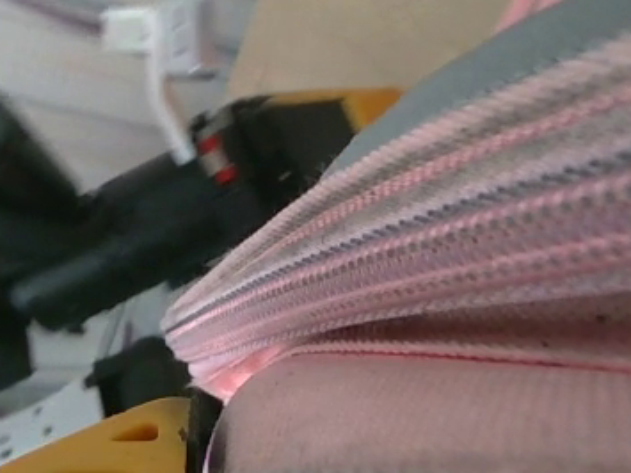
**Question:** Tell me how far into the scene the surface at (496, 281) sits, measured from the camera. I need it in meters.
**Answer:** 0.067

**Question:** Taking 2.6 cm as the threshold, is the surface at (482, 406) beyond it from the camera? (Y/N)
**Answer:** Y

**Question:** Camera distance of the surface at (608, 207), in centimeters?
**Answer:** 6.0

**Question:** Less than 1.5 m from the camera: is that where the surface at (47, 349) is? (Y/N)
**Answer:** Y

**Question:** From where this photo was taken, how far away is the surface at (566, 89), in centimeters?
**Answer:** 6.0

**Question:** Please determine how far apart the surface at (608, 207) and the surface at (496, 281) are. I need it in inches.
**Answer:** 0.5

